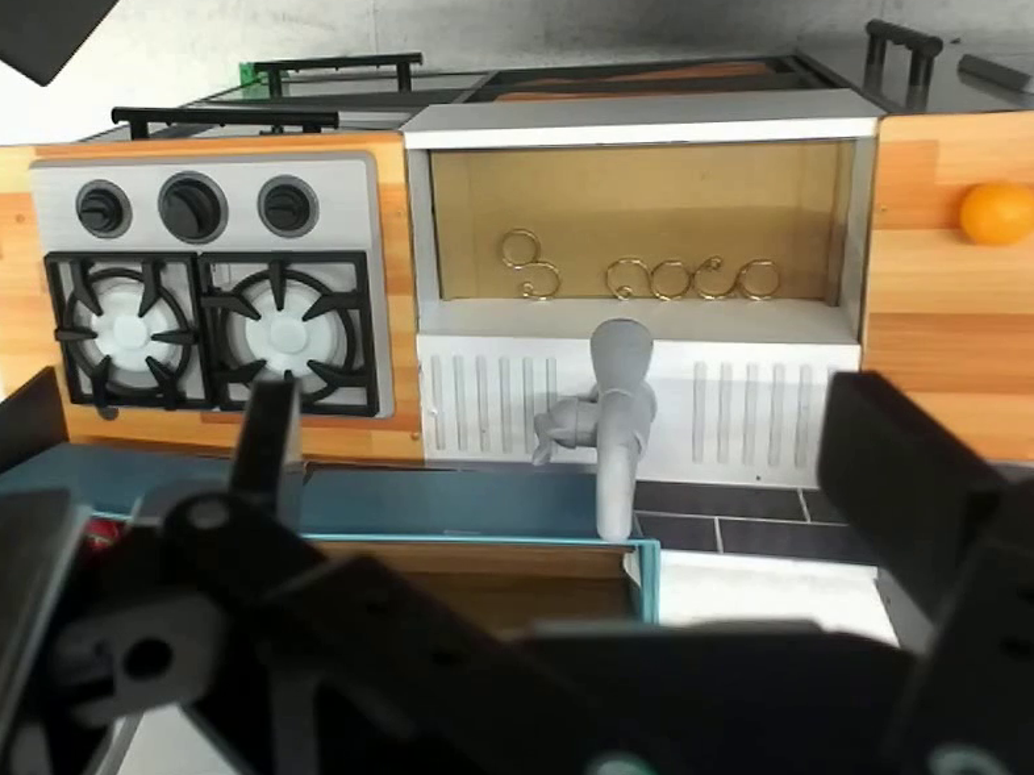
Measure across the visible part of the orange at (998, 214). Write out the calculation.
Actual size ≈ 4.5 cm
Edge pixels: (998, 180), (998, 246)
Apparent size = 246 − 180 = 66 px
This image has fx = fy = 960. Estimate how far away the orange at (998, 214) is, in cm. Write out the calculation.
Distance = focal length × actual size / apparent size = 960 × 4.5 / 66 = 65.5 cm
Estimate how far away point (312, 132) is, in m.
0.822
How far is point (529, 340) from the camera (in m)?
0.795
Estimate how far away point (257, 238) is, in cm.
81.4
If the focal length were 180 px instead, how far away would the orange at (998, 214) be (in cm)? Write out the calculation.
Distance = focal length × actual size / apparent size = 180 × 4.5 / 66 = 12.3 cm
